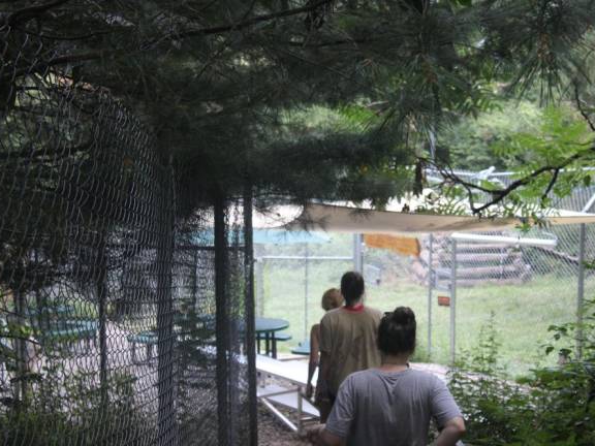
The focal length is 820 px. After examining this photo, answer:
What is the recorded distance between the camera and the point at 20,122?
6.90 ft

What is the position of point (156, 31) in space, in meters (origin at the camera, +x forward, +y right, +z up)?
(2.95, -0.51, 0.69)

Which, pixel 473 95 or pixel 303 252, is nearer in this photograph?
pixel 473 95

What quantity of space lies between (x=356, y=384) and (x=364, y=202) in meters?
3.41

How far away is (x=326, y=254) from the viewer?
26.6 m

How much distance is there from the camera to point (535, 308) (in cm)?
1546

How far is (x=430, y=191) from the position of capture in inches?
310

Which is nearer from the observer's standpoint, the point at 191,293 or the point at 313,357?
the point at 191,293

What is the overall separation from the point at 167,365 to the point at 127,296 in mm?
588

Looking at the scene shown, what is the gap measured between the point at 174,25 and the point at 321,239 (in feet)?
43.5

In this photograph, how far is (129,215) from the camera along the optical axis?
2.59 meters

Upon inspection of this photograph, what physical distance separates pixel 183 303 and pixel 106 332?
127 cm

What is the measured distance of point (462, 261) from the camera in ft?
53.0

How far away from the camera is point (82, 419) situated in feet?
6.82

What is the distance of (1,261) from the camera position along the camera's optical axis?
1743 mm

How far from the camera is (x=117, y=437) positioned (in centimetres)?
229

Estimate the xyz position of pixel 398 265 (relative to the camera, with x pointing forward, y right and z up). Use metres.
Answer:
(23.84, 2.92, -1.24)

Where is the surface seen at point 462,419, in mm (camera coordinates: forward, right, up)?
(3363, 673, -804)

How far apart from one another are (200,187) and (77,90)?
2386 millimetres

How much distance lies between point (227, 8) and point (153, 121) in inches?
26.5

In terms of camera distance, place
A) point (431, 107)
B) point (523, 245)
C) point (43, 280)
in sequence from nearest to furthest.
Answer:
point (43, 280), point (431, 107), point (523, 245)

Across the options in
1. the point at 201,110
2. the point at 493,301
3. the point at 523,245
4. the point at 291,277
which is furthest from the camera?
the point at 291,277

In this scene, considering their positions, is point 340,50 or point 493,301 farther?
point 493,301
